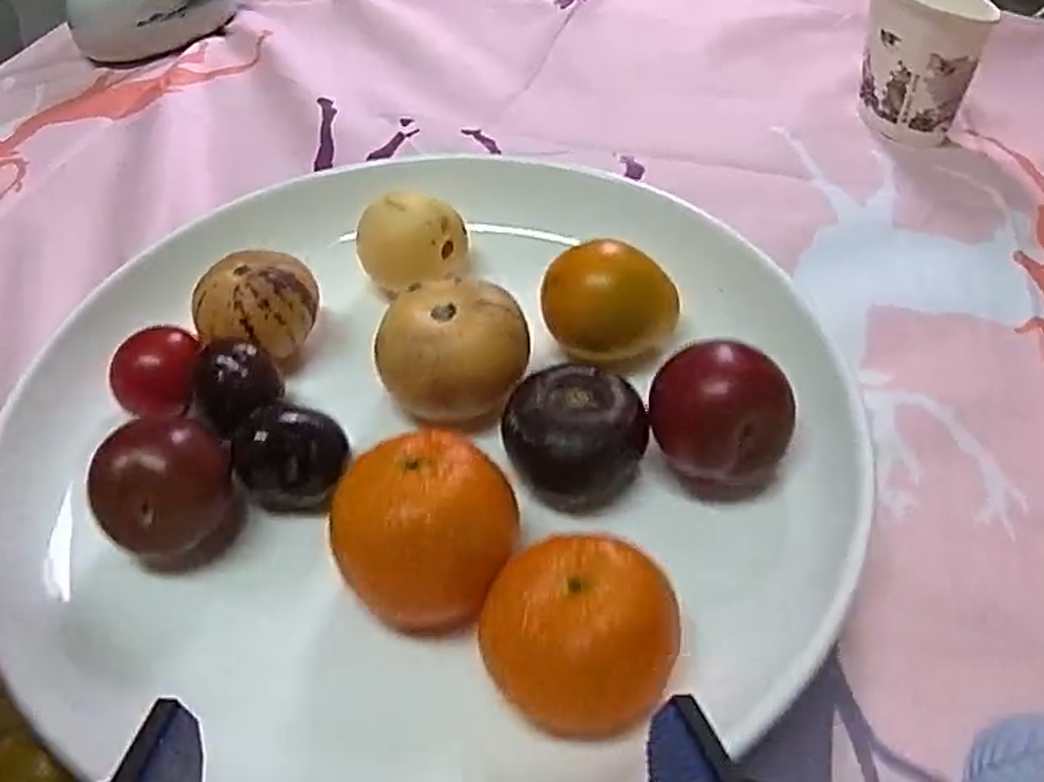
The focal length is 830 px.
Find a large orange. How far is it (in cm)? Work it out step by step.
Position in the image: (422, 517)
Edge pixels: (359, 596), (492, 462)
Size in pixels = √((492 - 359)² + (596 - 462)²) = 189 px
Actual size ≈ 4.5 cm
Distance = focal length × actual size / size in pixels = 830 × 4.5 / 189 = 19.8 cm
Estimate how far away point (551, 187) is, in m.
0.286
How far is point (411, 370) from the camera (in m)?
0.235
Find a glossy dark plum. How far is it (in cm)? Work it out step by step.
Position in the image: (288, 452)
Edge pixels: (261, 505), (311, 408)
Size in pixels = √((311 - 261)² + (505 - 408)²) = 109 px
Actual size ≈ 3.0 cm
Distance = focal length × actual size / size in pixels = 830 × 3.0 / 109 = 22.8 cm
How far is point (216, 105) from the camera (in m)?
0.434
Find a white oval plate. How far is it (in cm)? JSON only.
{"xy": [370, 754], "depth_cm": 19.0}
